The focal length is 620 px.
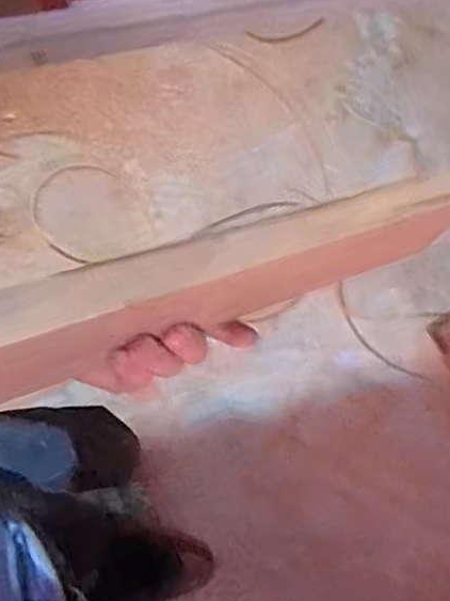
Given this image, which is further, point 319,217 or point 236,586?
point 236,586

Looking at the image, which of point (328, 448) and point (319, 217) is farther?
point (328, 448)

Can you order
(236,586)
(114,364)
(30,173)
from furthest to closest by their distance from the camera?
(30,173), (236,586), (114,364)

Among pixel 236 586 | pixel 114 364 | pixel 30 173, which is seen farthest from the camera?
pixel 30 173

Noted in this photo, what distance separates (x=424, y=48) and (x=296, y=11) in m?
0.97

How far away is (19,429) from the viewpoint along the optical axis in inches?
25.47

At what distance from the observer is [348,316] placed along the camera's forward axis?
1.40m

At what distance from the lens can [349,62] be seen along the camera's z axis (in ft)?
5.34

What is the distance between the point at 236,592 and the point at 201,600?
7.4cm

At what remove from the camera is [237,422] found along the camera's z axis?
1.37m

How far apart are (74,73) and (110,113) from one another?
0.417 feet

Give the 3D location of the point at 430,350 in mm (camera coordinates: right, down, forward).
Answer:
(464, 114, 1361)

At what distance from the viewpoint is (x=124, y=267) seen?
35.8cm

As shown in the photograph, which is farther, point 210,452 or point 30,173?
point 30,173

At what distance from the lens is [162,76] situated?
1.61m

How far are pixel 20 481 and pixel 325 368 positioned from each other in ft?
3.26

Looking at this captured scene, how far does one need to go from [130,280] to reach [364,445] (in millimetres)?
1093

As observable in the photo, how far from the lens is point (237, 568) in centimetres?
129.1

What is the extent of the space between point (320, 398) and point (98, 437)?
2.225 feet

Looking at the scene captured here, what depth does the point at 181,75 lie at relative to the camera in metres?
1.61

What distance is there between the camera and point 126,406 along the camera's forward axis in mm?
1381

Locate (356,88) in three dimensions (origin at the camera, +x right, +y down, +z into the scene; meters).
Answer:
(0.355, -0.568, 1.649)

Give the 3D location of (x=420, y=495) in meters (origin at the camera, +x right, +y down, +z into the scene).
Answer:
(0.420, 0.419, 1.286)
